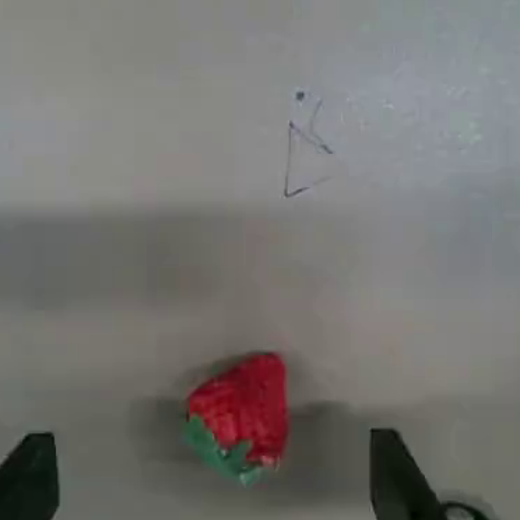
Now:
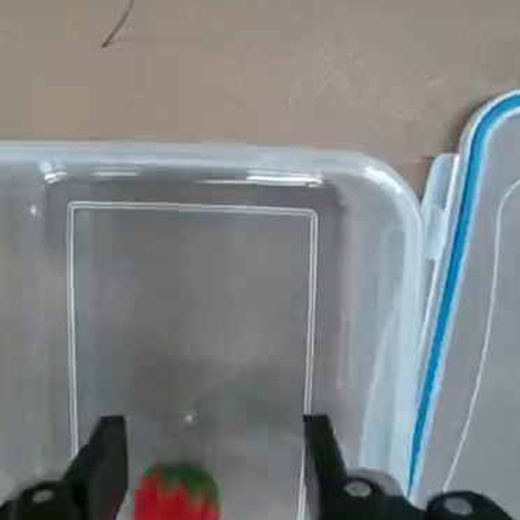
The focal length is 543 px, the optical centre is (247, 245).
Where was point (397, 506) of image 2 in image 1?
on the gripper
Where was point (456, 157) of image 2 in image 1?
out of view
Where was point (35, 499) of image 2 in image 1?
on the gripper
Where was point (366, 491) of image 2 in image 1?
on the gripper
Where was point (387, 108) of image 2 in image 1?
out of view
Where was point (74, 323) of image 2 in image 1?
out of view
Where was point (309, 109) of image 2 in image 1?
out of view
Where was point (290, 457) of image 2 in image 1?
out of view
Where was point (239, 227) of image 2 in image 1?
out of view
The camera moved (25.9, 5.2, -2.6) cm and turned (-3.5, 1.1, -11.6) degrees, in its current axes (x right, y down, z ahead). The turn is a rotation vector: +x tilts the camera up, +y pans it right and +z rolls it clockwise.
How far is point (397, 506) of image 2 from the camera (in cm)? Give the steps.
Match in image 1: it moves with the camera, so can't triangulate
Depth: about 10.5 cm
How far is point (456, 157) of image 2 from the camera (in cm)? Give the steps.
Match in image 1: out of view, so can't triangulate
Depth: about 17.9 cm
